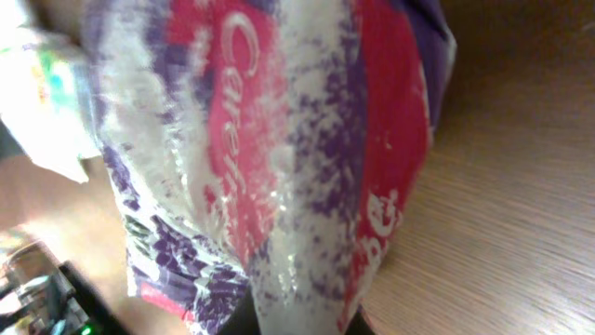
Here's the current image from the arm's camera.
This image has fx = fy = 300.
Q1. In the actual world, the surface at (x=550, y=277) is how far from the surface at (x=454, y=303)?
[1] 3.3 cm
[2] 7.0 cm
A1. [1]

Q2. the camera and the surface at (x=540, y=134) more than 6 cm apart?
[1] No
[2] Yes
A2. [2]

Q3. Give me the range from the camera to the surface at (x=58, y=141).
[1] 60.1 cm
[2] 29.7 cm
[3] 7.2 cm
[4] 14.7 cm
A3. [2]

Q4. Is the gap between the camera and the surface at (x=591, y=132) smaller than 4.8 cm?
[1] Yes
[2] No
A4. [2]

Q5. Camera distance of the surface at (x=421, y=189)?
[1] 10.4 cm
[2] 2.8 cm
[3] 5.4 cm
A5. [1]

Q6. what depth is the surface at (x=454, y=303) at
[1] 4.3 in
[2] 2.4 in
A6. [1]

